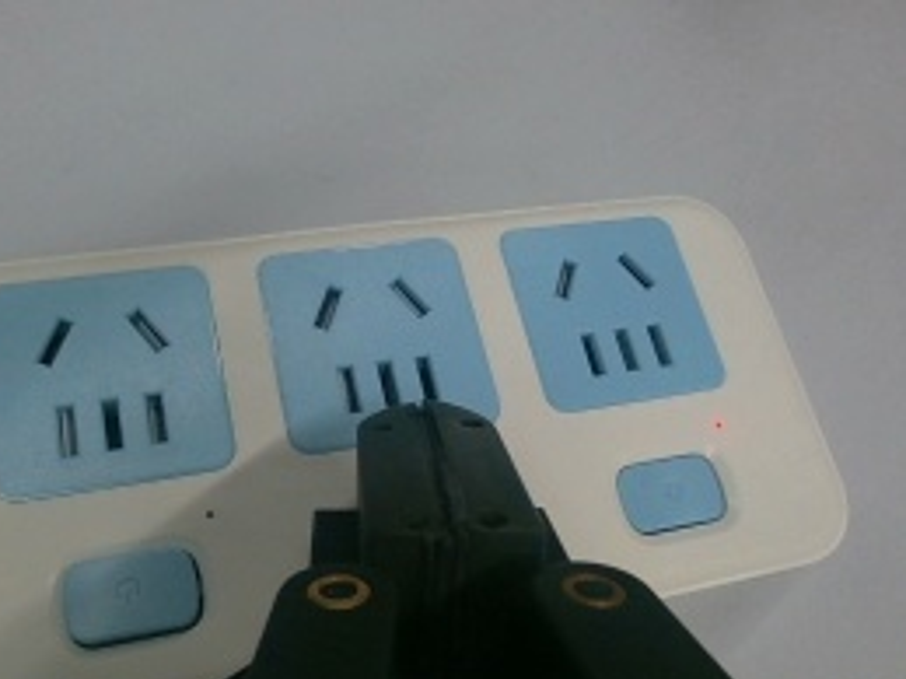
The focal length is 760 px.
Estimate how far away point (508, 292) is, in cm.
12.9
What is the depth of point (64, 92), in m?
0.165
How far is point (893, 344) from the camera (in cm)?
17.6
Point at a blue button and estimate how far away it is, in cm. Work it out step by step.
Position in the image: (673, 495)
Edges: (665, 461), (677, 527)
Apparent size = sqrt((677 - 665)**2 + (527 - 461)**2) = 67 px
Actual size ~ 1.1 cm
Distance = focal length * actual size / apparent size = 760 * 1.1 / 67 = 12.5 cm
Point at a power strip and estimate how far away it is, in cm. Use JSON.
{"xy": [47, 435], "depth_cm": 10.9}
